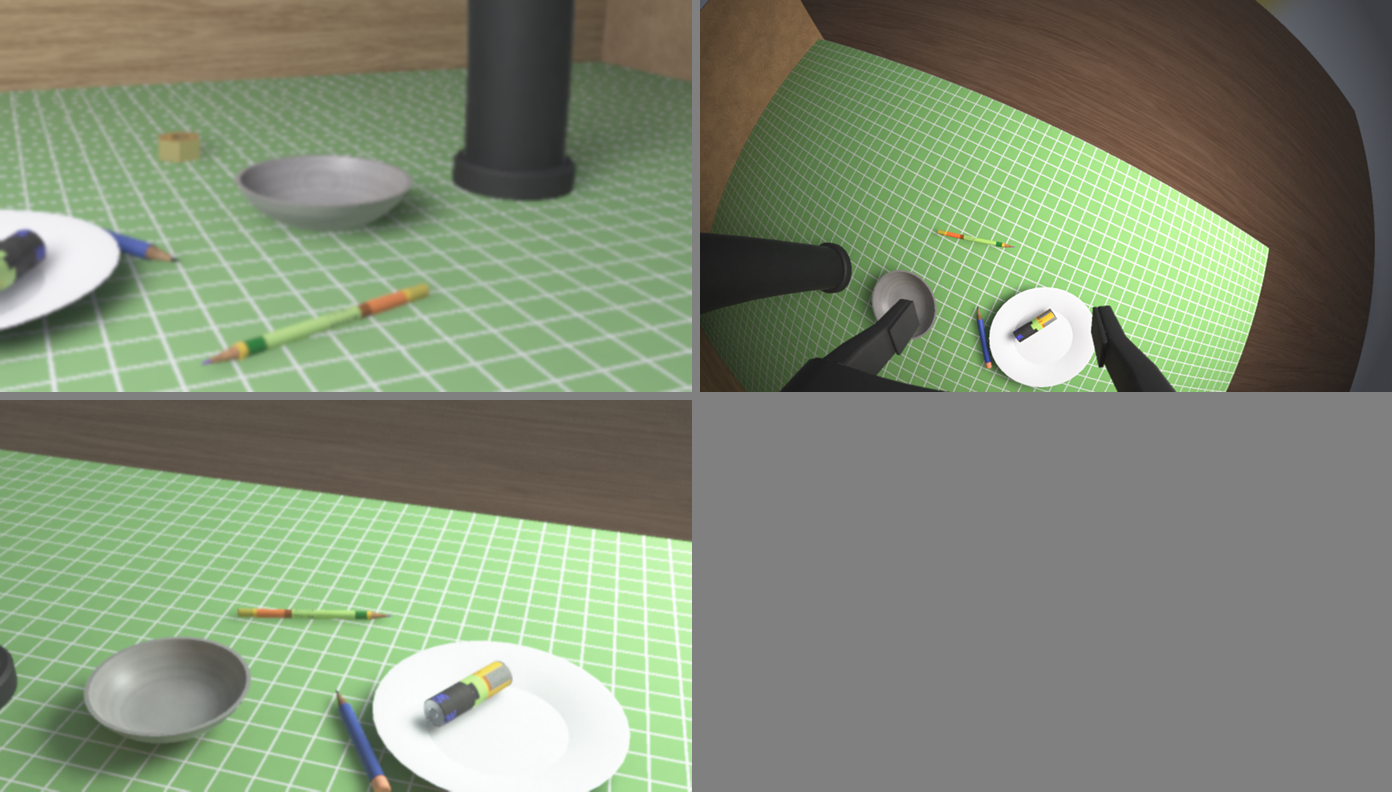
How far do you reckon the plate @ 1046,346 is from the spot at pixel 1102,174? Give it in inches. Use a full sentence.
A string stretched from the plate @ 1046,346 to the spot at pixel 1102,174 would measure 12.4 in.
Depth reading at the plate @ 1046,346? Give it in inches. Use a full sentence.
In this image, the depth of the plate @ 1046,346 is roughly 15.4 in.
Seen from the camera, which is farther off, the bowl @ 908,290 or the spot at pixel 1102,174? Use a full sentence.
From the camera's viewpoint, the farther of the bowl @ 908,290 and the spot at pixel 1102,174 is the spot at pixel 1102,174.
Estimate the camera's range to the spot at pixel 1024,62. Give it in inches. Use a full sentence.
The spot at pixel 1024,62 appears at a camera distance of 51.5 in.
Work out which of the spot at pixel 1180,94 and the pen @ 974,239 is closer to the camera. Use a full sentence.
Comparing the spot at pixel 1180,94 and the pen @ 974,239, the smaller distance from the camera belongs to the pen @ 974,239.
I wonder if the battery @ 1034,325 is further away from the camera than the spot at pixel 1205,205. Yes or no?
No.
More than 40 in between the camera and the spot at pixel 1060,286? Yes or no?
No.
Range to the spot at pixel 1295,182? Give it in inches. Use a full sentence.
The distance from the camera to the spot at pixel 1295,182 is 57.7 in.
